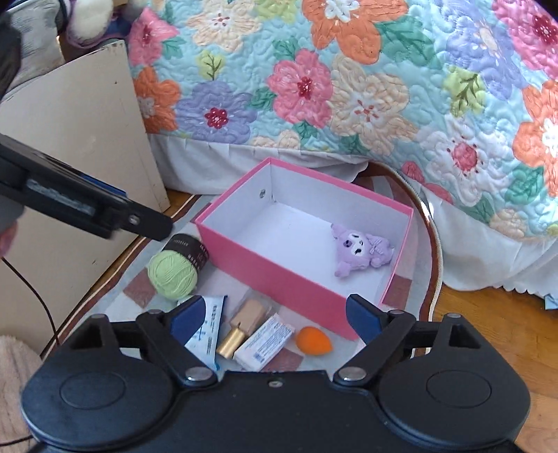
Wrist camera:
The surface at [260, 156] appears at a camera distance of 20 inches.
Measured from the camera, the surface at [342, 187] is 17 inches away.
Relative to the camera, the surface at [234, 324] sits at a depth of 14 inches.
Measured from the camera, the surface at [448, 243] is 14 inches away.
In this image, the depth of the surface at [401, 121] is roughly 12 inches.
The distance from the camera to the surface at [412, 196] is 15 inches.
